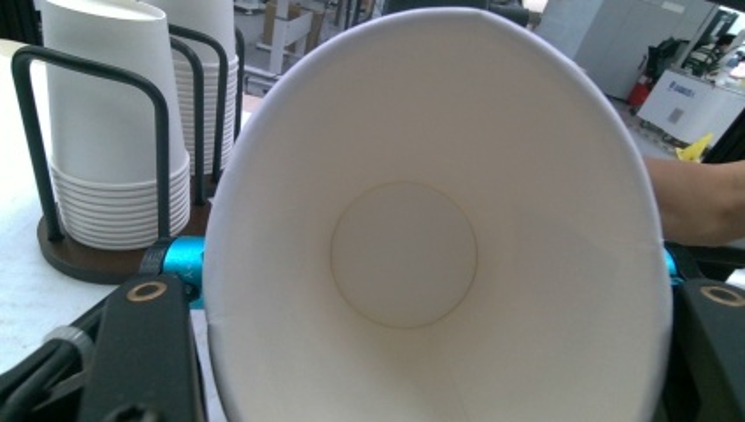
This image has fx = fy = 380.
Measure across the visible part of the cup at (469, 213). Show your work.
Real size ≈ 8.1 cm
Edges: (211, 216), (653, 212)
Size in pixels = sqrt((653 - 211)^2 + (216 - 212)^2) = 442 px
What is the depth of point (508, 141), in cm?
8.6
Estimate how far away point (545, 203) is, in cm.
8.6
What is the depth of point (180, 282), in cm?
7.2
